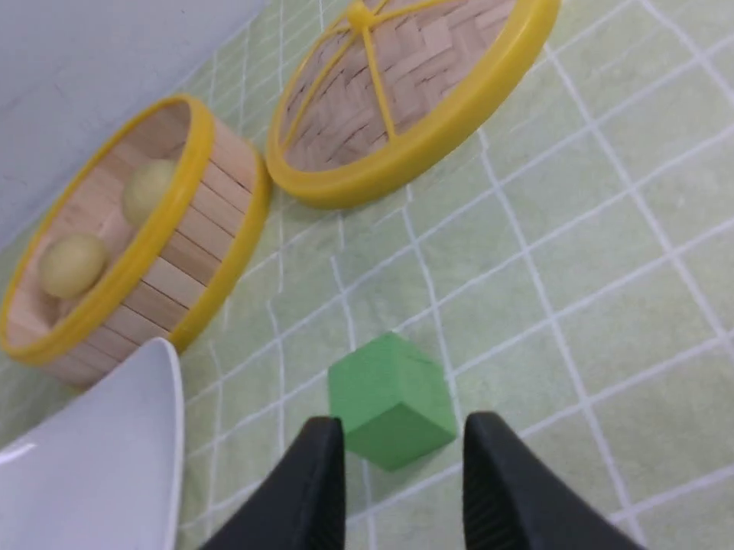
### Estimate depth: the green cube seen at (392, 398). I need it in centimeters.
24.6 cm

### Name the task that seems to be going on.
Picking up the green block

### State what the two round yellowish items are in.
They are in the basket with yellow rims.

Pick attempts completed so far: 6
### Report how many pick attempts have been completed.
6 pick attempts

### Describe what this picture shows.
A black gripper is over a green block on a pale green tiled surface, with a white dish, a yellow-rimmed basket holding two round yellowish items, and a yellow-rimmed woven lid nearby.

